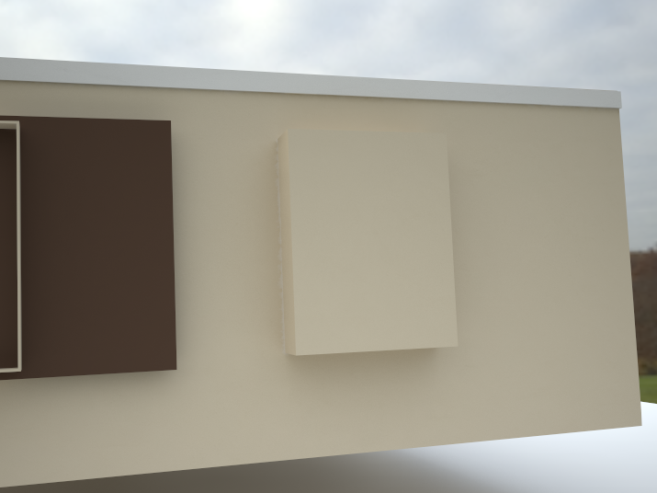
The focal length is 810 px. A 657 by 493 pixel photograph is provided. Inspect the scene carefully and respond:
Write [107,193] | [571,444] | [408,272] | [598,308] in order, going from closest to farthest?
[107,193], [408,272], [598,308], [571,444]

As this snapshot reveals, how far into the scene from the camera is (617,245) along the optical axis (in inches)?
231

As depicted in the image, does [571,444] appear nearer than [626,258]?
No

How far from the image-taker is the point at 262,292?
5053mm

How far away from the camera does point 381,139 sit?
16.7 feet

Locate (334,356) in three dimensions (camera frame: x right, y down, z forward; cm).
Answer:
(4, 69, 516)

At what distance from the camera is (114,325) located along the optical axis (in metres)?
4.64

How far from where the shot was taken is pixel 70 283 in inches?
181

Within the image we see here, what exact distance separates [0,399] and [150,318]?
930 millimetres

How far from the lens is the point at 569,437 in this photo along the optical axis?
974 cm

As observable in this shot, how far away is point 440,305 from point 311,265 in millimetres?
873

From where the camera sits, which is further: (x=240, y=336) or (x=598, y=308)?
(x=598, y=308)

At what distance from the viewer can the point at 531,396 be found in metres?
5.56

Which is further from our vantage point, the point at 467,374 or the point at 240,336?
the point at 467,374

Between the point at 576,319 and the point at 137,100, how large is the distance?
3.31 m

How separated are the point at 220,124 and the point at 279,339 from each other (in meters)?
1.39

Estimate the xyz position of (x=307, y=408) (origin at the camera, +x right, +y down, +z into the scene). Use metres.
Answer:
(-0.13, 1.01, 5.07)

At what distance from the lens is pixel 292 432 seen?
16.5 feet

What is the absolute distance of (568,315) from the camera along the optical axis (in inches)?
224

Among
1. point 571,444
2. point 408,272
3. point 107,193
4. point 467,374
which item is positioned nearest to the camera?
point 107,193

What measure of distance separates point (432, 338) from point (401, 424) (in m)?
0.63

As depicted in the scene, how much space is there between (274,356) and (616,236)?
2.65 m

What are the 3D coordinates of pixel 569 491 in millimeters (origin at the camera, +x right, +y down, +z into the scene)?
(2054, 2089, 6984)
